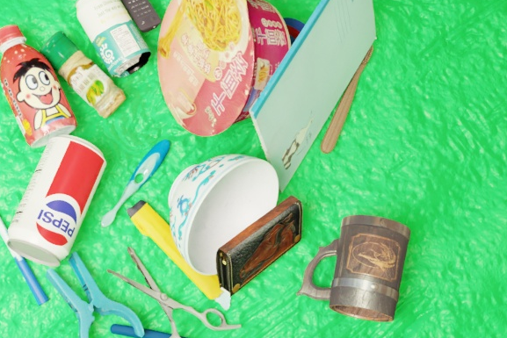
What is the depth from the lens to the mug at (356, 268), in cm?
95.2
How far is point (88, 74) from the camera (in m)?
0.919
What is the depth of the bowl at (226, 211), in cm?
91.0
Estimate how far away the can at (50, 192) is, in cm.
88.0
